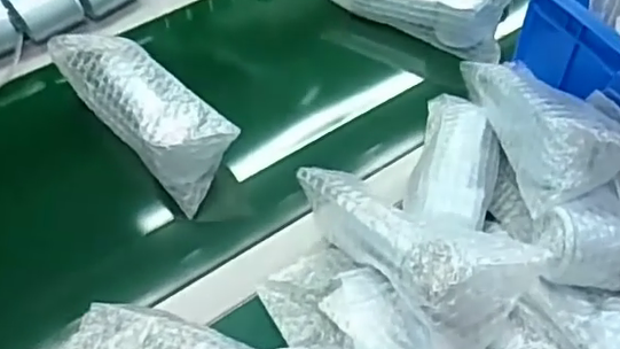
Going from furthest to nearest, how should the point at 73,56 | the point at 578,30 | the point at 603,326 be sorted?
1. the point at 73,56
2. the point at 578,30
3. the point at 603,326

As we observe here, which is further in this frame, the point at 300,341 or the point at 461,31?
the point at 461,31

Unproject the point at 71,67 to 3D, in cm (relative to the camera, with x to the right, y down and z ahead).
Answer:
(-22.3, -10.2, 67.2)

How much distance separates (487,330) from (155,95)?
36.1 centimetres

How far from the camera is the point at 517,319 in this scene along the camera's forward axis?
49.7 centimetres

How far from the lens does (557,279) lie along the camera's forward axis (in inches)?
20.79

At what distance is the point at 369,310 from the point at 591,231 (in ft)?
0.588

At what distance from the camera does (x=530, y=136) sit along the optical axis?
1.844 ft

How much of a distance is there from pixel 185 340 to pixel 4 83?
1.214ft

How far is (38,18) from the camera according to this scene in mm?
723

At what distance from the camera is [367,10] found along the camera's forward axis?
75.6cm

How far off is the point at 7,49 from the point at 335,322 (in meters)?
0.452

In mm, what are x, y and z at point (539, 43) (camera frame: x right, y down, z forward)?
(215, -123, 620)

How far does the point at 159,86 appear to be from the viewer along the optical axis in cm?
64.5

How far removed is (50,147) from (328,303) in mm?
515

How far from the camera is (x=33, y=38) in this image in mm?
728

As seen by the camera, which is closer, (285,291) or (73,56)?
(285,291)

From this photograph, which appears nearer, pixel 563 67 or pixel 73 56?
pixel 563 67

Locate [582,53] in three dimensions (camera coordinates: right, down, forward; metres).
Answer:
(0.236, -0.105, 0.569)

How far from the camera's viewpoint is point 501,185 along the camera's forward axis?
621 millimetres

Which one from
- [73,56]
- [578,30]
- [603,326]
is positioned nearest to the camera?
[603,326]

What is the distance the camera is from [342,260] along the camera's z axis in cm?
57.4

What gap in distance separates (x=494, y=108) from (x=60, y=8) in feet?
1.486
